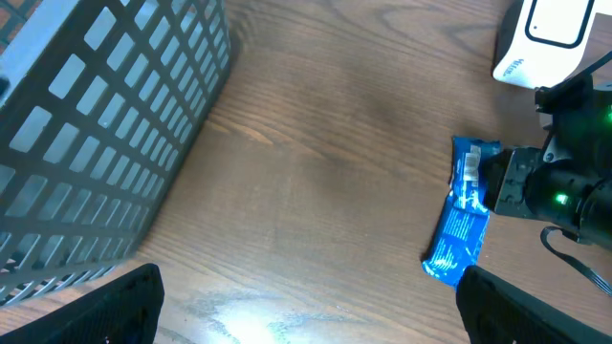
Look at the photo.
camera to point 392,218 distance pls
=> About 39.7 cm
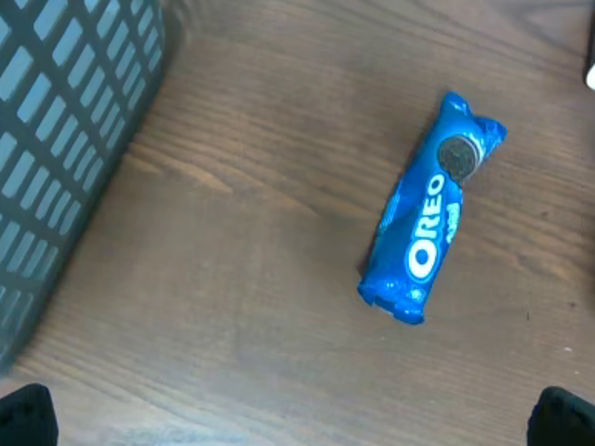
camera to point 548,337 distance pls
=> About 39.2 cm
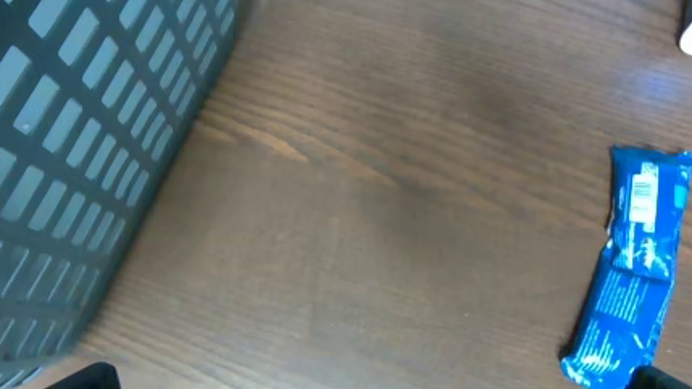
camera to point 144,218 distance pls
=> About 41.5 cm
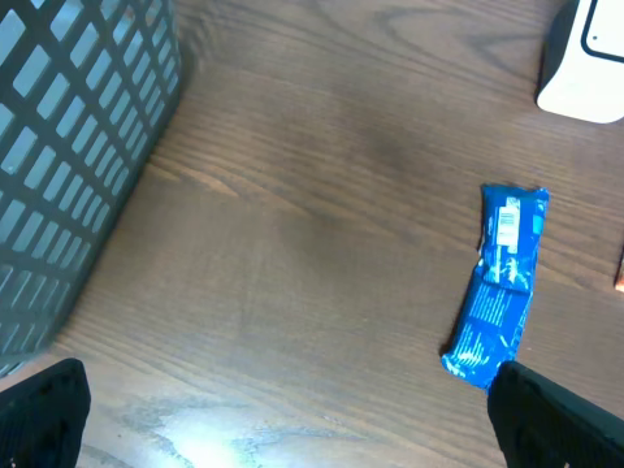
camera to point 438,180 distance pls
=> About 43.7 cm
